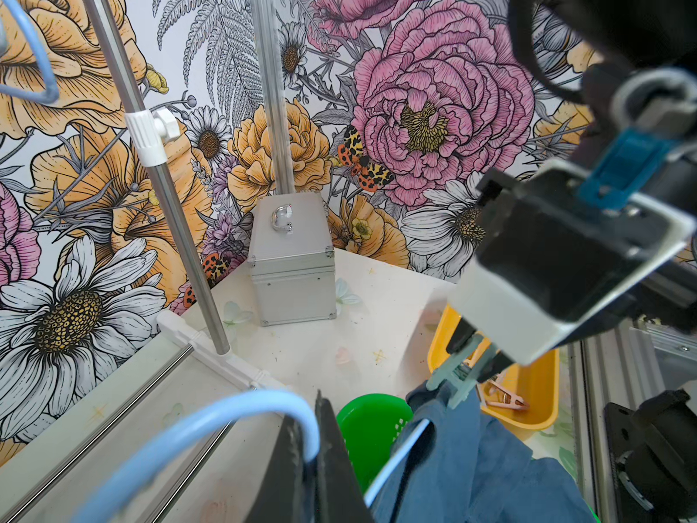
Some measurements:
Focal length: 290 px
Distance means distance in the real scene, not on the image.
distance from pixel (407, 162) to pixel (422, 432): 57.0 cm
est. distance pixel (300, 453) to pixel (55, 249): 54.7 cm
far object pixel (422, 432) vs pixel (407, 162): pixel (407, 162)
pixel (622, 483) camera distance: 41.7 cm
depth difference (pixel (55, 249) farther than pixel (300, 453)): 32.3 cm
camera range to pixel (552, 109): 51.5 cm
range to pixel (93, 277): 45.2 cm
